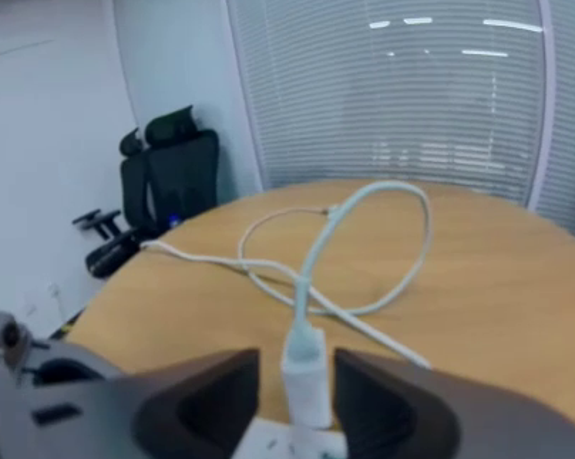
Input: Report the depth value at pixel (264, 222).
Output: Around 49.8 cm.
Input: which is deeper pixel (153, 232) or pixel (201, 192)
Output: It's pixel (153, 232).
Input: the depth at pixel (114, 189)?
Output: Somewhere near 144.4 cm.
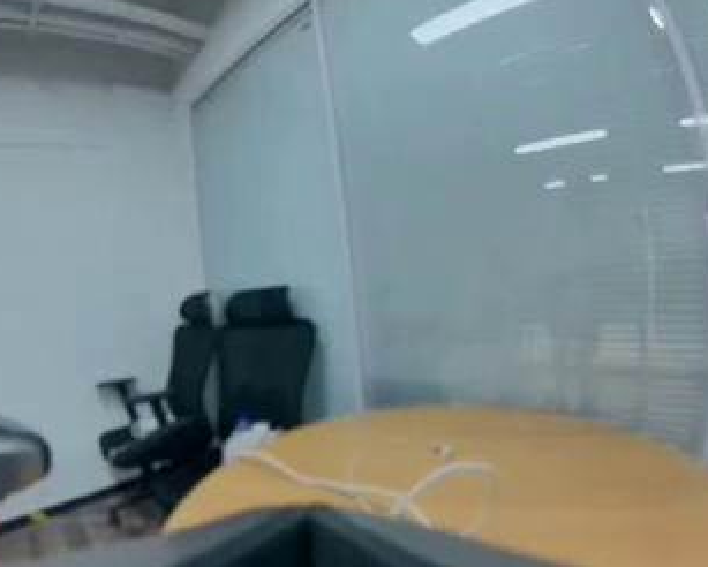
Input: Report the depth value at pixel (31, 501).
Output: Around 114.9 cm.
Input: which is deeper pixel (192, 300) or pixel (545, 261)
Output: It's pixel (192, 300).
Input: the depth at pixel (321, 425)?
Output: Somewhere near 89.7 cm.
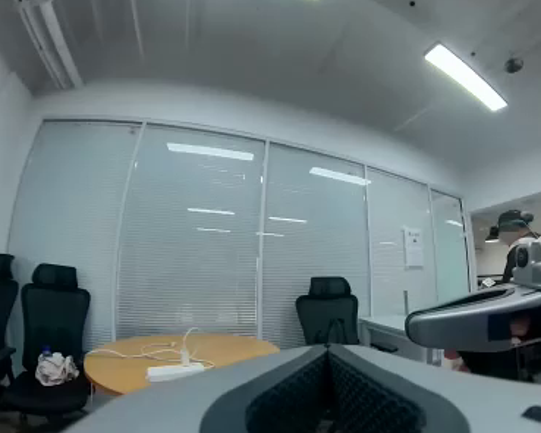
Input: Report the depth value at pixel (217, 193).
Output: Around 180.9 cm.
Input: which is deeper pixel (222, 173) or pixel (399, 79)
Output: It's pixel (399, 79).
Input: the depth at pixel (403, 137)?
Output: Somewhere near 249.7 cm.
